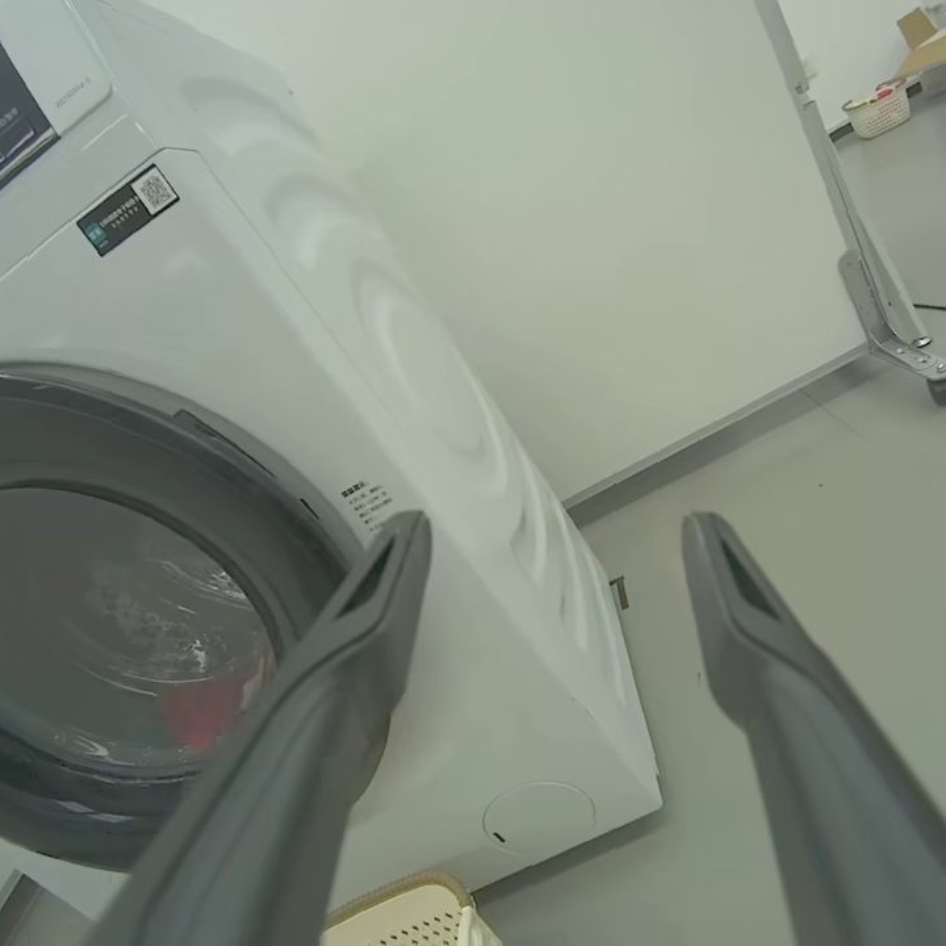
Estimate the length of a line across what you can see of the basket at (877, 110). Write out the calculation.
Physical span: about 21.9 cm
Endpoints: (851, 124), (907, 96)
Span in the image = sqrt((907 - 851)^2 + (124 - 96)^2) = 63 px
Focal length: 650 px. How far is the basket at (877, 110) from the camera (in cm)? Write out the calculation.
Distance = focal length * physical span / span in the image = 650 * 21.9 / 63 = 226.0 cm
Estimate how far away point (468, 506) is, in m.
0.509
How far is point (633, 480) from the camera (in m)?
1.177
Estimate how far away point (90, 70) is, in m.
0.330
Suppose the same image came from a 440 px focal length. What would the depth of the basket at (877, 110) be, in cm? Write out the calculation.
Distance = focal length * physical span / span in the image = 440 * 21.9 / 63 = 153.0 cm
